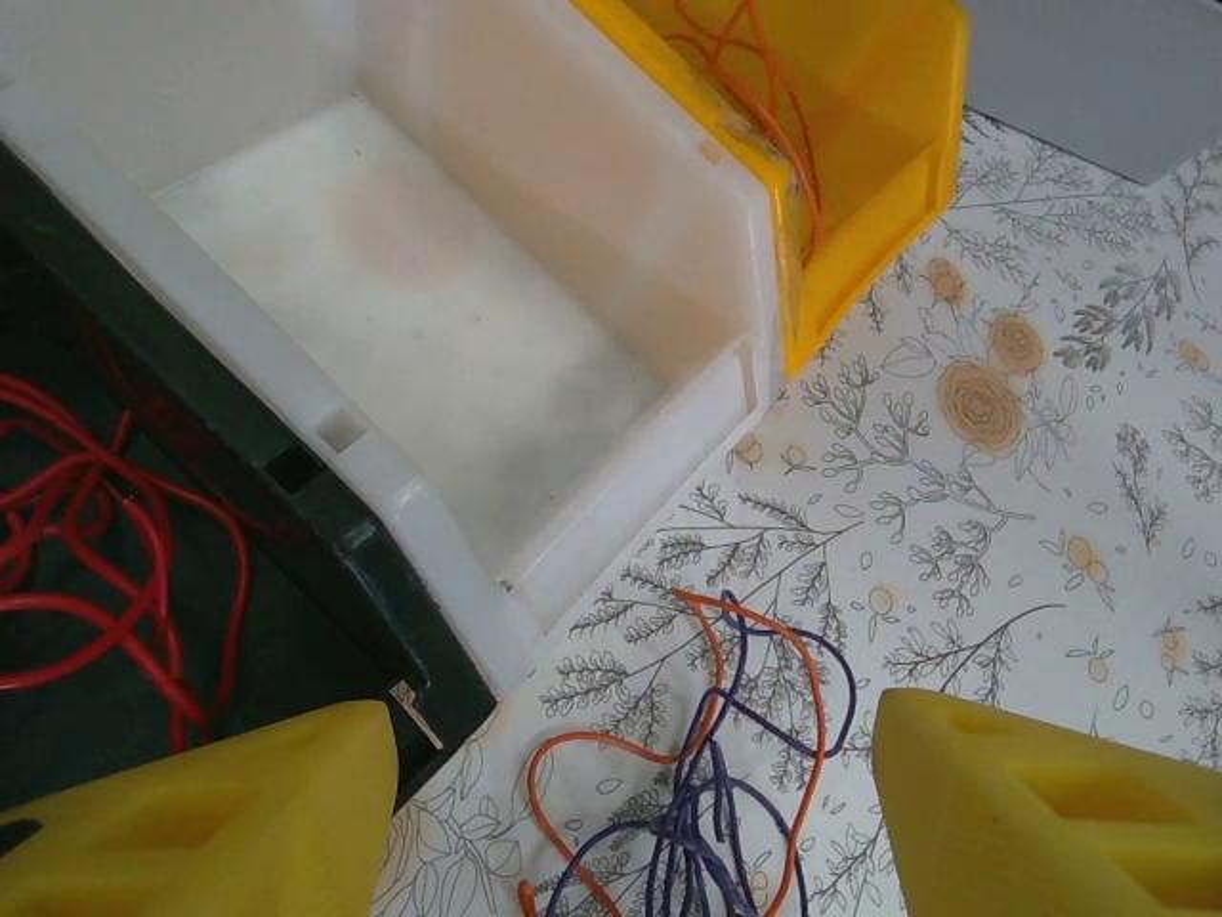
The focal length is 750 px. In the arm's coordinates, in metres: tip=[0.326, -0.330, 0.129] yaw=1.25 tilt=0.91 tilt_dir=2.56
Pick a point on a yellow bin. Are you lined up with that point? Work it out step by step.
Yellow bin: pixel (875, 67)
Spot straight below the gripper: (497, 759)
Gap right in the image: about 0.105 m
Gap up in the image: about 0.214 m
Image right, in the arm's axes = (cos(yaw), sin(yaw)) = (cos(1.25), sin(1.25)) = (0.315, 0.949)
Image up, in the arm's axes = (-sin(yaw), cos(yaw)) = (-0.949, 0.315)
Move = gap right * image right + gap up * image up = 0.105 * (0.315, 0.949) + 0.214 * (-0.949, 0.315) = (-0.170, 0.167) m
New position = tip + move = (0.326, -0.330) + (-0.170, 0.167) = (0.156, -0.163) m
Distance to move = sqrt((-0.170)^2 + 0.167^2) = 0.238 m
Lined up (within 0.02 m)? 0.238 >= 0.02, so no
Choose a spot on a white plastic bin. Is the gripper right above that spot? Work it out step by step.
White plastic bin: pixel (506, 266)
Spot straight below the gripper: (497, 759)
Gap right in the image: about -0.007 m
Gap up in the image: about 0.147 m
Image right, in the arm's axes = (cos(yaw), sin(yaw)) = (cos(1.25), sin(1.25)) = (0.315, 0.949)
Image up, in the arm's axes = (-sin(yaw), cos(yaw)) = (-0.949, 0.315)
Move = gap right * image right + gap up * image up = -0.007 * (0.315, 0.949) + 0.147 * (-0.949, 0.315) = (-0.142, 0.040) m
New position = tip + move = (0.326, -0.330) + (-0.142, 0.040) = (0.184, -0.290) m
Distance to move = sqrt((-0.142)^2 + 0.040^2) = 0.148 m
Lined up (within 0.02 m)? 0.148 >= 0.02, so no
